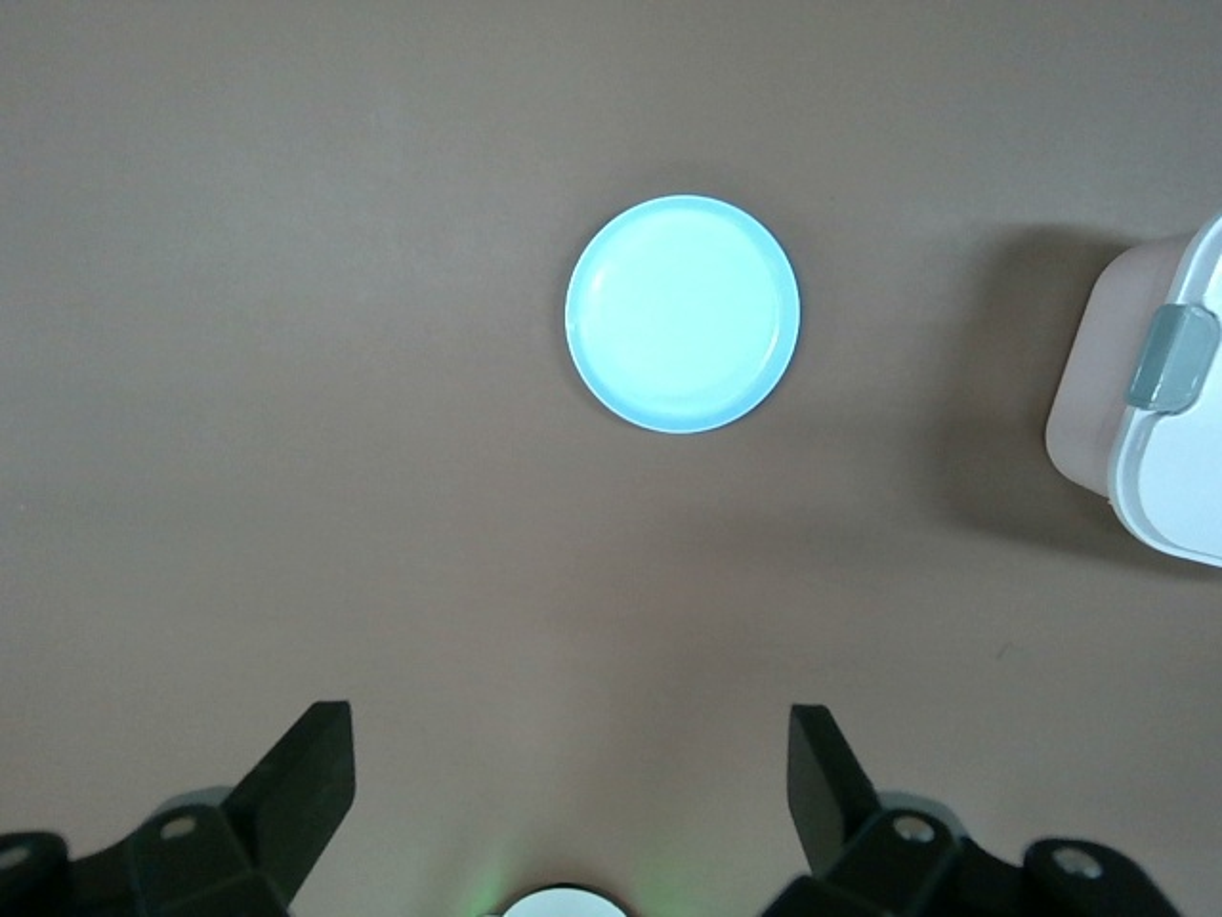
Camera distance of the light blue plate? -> 59.7 cm
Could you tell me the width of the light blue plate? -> 18.5 cm
